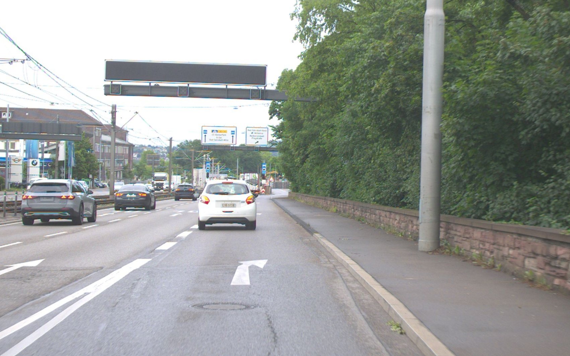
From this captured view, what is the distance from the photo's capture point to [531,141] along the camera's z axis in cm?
1979

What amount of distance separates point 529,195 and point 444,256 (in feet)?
6.16

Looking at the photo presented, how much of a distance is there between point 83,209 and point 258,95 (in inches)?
751

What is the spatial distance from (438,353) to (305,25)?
3305 centimetres

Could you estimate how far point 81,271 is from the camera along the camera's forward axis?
55.2 feet

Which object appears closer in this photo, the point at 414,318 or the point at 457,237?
the point at 414,318

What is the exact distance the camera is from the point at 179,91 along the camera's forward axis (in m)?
54.2

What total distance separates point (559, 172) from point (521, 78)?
1.83 meters

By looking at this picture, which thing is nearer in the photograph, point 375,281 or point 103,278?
point 375,281

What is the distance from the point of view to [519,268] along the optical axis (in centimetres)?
1577

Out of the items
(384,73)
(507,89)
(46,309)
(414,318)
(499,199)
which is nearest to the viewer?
(414,318)

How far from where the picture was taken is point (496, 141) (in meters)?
20.2

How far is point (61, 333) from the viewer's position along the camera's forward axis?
10.2 m

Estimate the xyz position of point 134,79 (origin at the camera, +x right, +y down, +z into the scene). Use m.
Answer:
(-7.04, -4.59, 53.52)

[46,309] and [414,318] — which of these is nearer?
[414,318]

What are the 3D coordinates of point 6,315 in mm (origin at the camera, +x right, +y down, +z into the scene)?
(-2780, 1362, 11434)

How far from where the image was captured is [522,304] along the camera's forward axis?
480 inches

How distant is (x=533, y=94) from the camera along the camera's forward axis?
2111cm

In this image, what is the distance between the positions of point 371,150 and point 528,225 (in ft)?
82.6

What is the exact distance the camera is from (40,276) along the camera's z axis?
621 inches

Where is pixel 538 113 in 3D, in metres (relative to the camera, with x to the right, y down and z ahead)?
(4.22, -1.08, 19.08)

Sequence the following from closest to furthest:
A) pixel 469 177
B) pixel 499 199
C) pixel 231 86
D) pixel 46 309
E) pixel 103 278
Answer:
pixel 46 309 < pixel 103 278 < pixel 499 199 < pixel 469 177 < pixel 231 86

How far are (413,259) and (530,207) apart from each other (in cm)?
213
